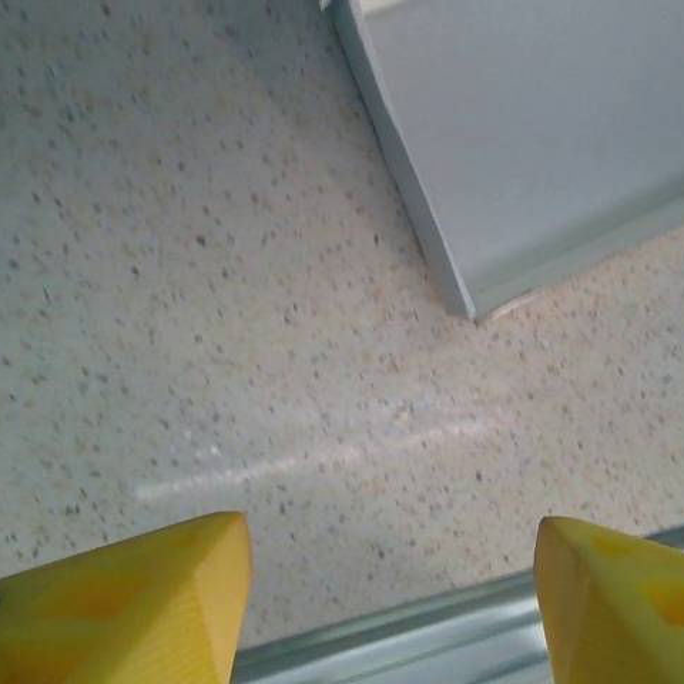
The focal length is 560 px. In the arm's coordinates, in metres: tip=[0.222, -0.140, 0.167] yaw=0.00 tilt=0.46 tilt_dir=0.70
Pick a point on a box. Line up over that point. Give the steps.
Box: pixel (570, 143)
Going straight down, the gripper lands at: (265, 357)
Gap right in the image ≈ 0.146 m
Gap up in the image ≈ 0.096 m
Image right, in the arm's axes = (cos(yaw), sin(yaw)) = (cos(0.00), sin(0.00)) = (1.000, 0.000)
Image up, in the arm's axes = (-sin(yaw), cos(yaw)) = (0.000, 1.000)
Move = gap right × image right + gap up × image up = 0.146 × (1.000, 0.000) + 0.096 × (0.000, 1.000) = (0.146, 0.096) m
Goal = tip + move = (0.222, -0.140) + (0.146, 0.096) = (0.368, -0.044) m
Length of the move = √(0.146² + 0.096²) = 0.175 m
Lined up before the move (within 0.02 m)? 0.175 ≥ 0.02, so no
